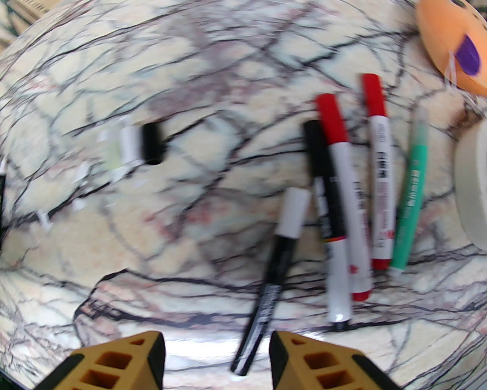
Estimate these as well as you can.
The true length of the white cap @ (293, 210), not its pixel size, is 3 cm.
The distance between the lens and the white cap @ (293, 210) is 16 cm.
